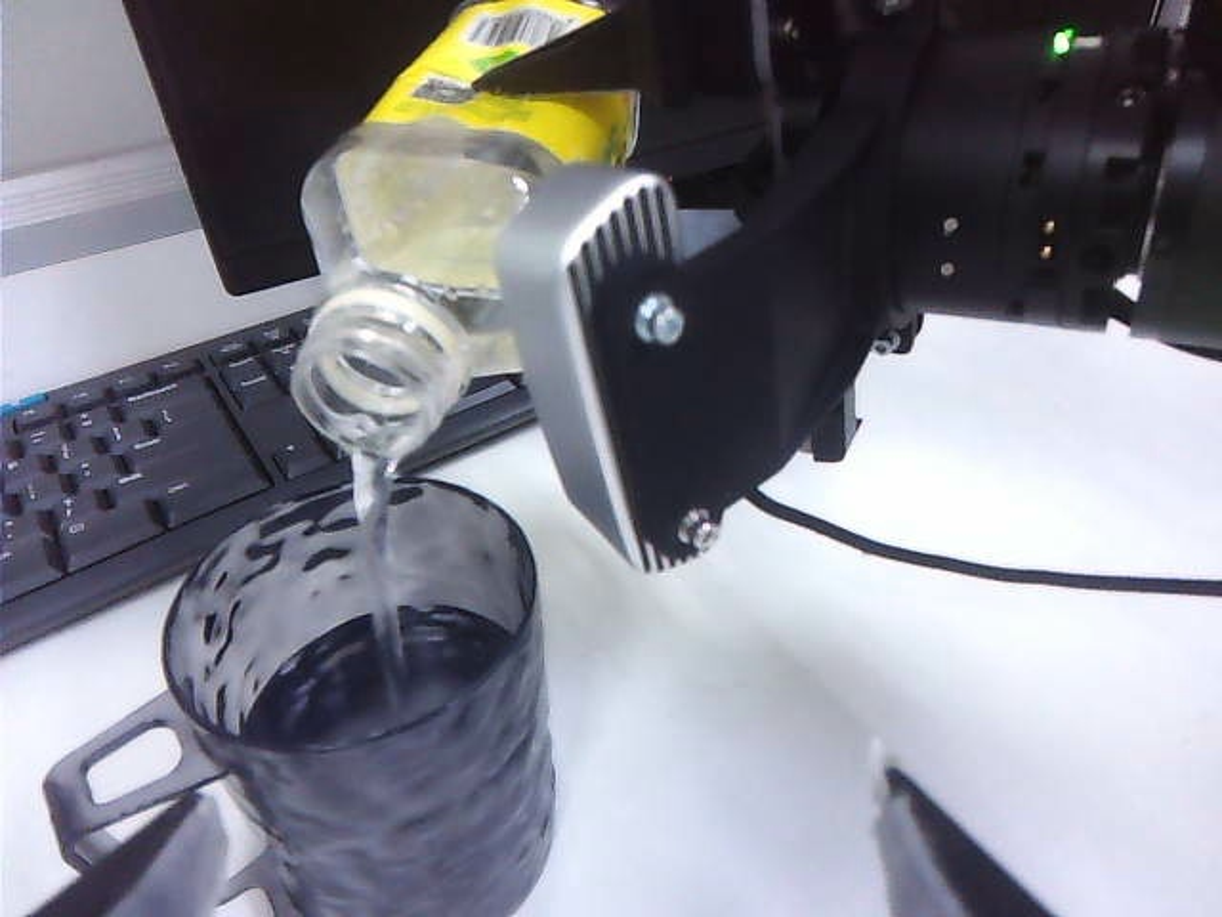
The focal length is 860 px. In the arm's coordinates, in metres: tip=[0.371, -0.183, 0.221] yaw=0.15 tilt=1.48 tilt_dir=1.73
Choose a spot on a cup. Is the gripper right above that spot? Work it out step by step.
Cup: pixel (382, 765)
Going straight down, the gripper lands: below the picture
Error right in the picture ≈ -0.040 m
Error up in the picture ≈ 0.044 m
Picture right, in the arm's axes = (cos(yaw), sin(yaw)) = (cos(0.15), sin(0.15)) = (0.989, 0.149)
Picture up, in the arm's axes = (-sin(yaw), cos(yaw)) = (-0.149, 0.989)
Move = error right × picture right + error up × picture up = -0.040 × (0.989, 0.149) + 0.044 × (-0.149, 0.989) = (-0.046, 0.038) m
New position = tip + move = (0.371, -0.183) + (-0.046, 0.038) = (0.325, -0.145) m
Length of the move = √((-0.046)² + 0.038²) = 0.060 m
Lined up (within 0.02 m)? 0.060 ≥ 0.02, so no
